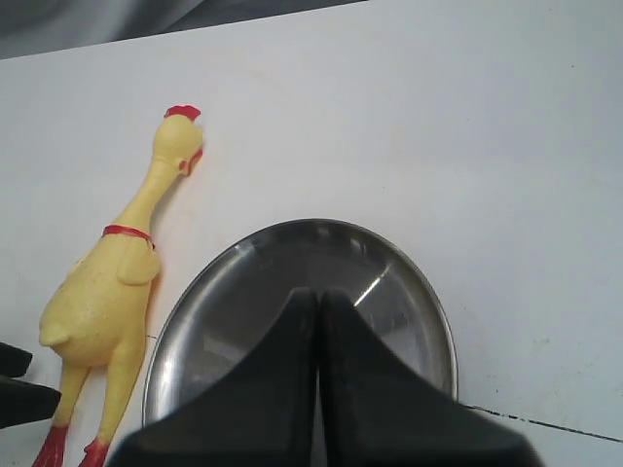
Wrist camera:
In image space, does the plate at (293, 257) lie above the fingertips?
Yes.
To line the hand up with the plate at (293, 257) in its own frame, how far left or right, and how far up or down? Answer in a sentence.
Go 14 millimetres left and 116 millimetres down.
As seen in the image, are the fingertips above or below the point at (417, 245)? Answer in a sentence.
The fingertips appear below the point at (417, 245) in the image.
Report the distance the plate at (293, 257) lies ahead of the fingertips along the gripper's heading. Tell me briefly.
297 millimetres forward.
